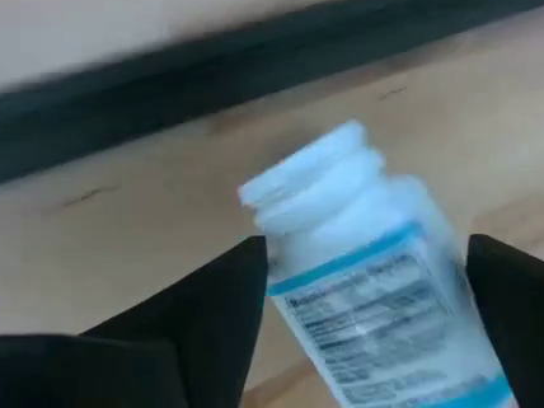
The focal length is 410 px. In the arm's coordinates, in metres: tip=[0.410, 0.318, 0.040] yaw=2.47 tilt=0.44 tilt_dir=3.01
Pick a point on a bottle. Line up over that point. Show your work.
Bottle: at (371, 294)
Spot straight below the gripper: (367, 255)
Gap right in the image: about -0.002 m
Gap up in the image: about -0.008 m
Image right, in the arm's axes = (cos(yaw), sin(yaw)) = (cos(2.47), sin(2.47)) = (-0.783, 0.622)
Image up, in the arm's axes = (-sin(yaw), cos(yaw)) = (-0.622, -0.783)
Move = gap right * image right + gap up * image up = -0.002 * (-0.783, 0.622) + (-0.008) * (-0.622, -0.783) = (0.007, 0.005) m
Goal = tip + move = (0.410, 0.318) + (0.007, 0.005) = (0.417, 0.323) m
Distance to move = sqrt(0.007^2 + 0.005^2) = 0.009 m
Lined up before the move (within 0.02 m)? 0.009 < 0.02, so yes
